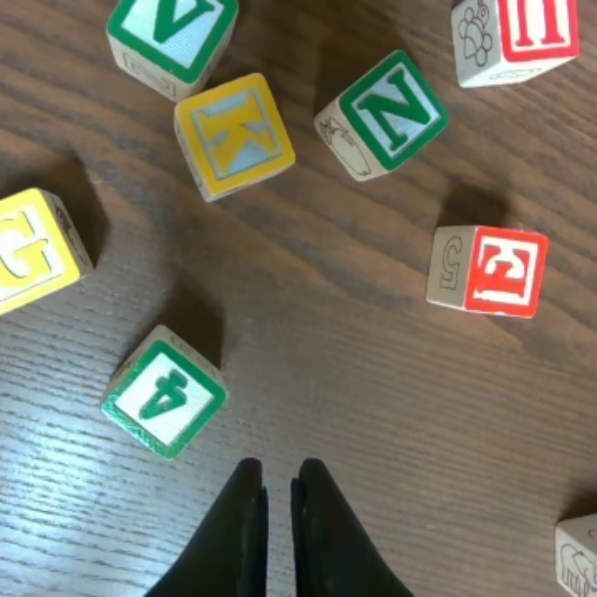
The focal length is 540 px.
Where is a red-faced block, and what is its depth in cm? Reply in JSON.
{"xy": [488, 259], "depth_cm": 18.7}
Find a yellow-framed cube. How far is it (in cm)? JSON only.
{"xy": [15, 246], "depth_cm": 15.8}
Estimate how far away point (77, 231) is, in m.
0.189
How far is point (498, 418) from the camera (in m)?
0.229
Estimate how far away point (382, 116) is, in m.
0.175
